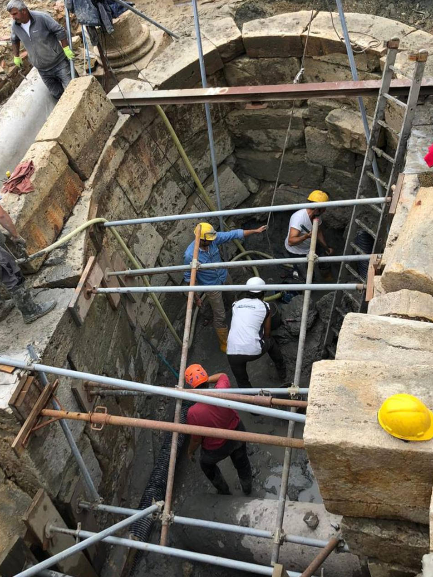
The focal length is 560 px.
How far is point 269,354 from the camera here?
6485 millimetres

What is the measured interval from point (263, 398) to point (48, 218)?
2778mm

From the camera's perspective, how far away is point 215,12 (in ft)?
24.0

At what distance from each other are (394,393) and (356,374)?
20 cm

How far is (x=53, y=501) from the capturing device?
450 centimetres

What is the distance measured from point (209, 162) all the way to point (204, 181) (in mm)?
282

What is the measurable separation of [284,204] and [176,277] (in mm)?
2151

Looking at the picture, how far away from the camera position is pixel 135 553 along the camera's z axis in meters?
5.14

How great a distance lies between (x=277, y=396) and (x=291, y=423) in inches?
101

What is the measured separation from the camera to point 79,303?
4636mm

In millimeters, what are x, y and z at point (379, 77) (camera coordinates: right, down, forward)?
(1761, -2287, 6074)

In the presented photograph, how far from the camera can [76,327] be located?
4.67 metres

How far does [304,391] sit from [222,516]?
5.69 ft

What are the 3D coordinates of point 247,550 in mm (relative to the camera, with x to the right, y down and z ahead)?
(253, 2145, 4694)

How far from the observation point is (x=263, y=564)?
454 centimetres

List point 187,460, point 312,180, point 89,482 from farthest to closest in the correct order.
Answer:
point 312,180 → point 187,460 → point 89,482

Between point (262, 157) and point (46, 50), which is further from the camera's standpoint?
point (262, 157)

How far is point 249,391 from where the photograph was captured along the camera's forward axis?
415cm

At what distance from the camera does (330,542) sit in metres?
3.72

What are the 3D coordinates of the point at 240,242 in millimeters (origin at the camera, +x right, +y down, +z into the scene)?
(327, -622, 7612)

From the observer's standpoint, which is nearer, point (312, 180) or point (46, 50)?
point (46, 50)

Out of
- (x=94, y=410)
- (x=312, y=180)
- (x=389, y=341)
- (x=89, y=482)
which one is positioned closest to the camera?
(x=389, y=341)

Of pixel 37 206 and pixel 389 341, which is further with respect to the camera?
pixel 37 206
